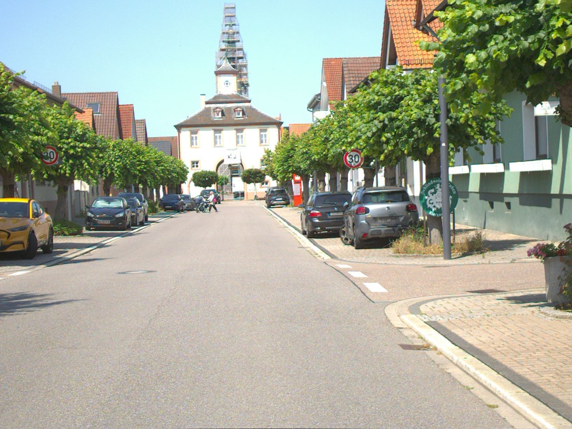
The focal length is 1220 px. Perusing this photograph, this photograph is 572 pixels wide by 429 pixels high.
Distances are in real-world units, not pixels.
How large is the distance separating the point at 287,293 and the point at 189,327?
4.22 meters

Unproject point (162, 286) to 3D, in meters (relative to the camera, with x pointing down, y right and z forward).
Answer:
(1.15, -1.98, 19.65)

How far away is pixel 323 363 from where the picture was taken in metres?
11.2

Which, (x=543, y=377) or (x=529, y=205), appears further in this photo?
(x=529, y=205)

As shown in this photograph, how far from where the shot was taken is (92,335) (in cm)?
1333

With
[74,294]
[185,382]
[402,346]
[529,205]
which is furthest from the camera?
[529,205]

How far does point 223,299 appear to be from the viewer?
1728 centimetres

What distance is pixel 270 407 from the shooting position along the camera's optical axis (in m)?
8.74

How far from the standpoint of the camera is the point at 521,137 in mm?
34351

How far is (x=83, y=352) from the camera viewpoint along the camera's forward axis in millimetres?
11829

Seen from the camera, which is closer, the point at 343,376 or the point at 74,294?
the point at 343,376

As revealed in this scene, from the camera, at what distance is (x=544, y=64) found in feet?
43.5

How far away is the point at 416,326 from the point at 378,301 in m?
2.35

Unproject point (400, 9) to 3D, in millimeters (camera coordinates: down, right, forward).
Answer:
(-9338, 5240, 56137)

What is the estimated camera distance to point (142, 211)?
193 ft

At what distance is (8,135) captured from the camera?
28.0 metres

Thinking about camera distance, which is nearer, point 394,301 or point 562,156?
point 394,301

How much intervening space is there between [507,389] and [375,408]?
1.31 meters

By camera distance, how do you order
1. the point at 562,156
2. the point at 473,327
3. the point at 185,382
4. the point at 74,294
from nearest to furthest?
the point at 185,382, the point at 473,327, the point at 74,294, the point at 562,156

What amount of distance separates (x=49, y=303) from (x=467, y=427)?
400 inches

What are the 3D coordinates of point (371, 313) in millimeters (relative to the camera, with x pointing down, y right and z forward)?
(1247, 1090, 15540)

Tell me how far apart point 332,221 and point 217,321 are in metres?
24.7

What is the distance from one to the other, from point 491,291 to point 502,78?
20.0ft
